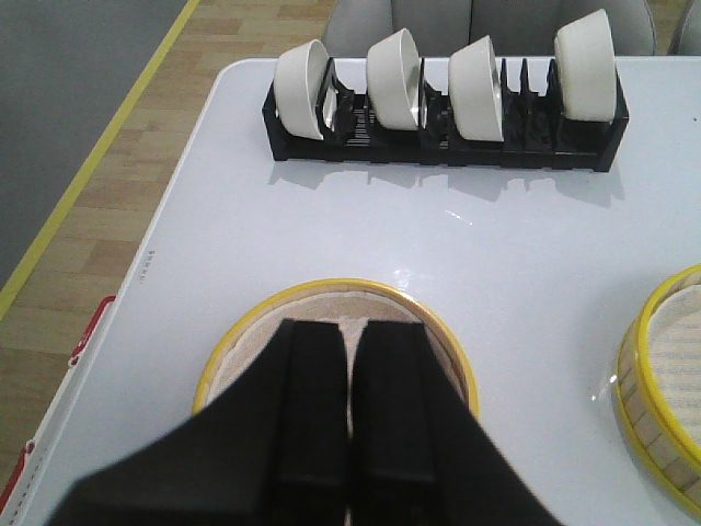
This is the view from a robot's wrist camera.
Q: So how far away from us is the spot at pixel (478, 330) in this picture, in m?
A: 0.513 m
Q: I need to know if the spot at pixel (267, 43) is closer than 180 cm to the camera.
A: no
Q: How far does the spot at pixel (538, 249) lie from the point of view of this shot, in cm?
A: 56.6 cm
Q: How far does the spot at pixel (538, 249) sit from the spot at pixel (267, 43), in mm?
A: 2109 mm
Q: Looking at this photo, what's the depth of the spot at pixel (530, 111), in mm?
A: 658 mm
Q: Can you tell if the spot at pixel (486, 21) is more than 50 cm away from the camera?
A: yes
